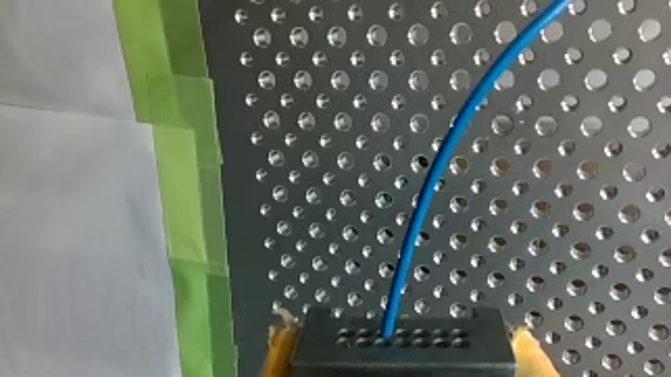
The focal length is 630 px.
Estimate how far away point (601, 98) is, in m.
0.28
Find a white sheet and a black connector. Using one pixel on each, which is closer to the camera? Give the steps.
White sheet: at (42, 259), depth ≈ 43.2 cm
Black connector: at (401, 348), depth ≈ 12.8 cm
Depths: 12.8 < 43.2
Closer to the camera: black connector
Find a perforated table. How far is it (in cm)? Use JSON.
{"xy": [655, 228], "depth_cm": 29.4}
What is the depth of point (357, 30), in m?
0.30
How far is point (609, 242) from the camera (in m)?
0.30
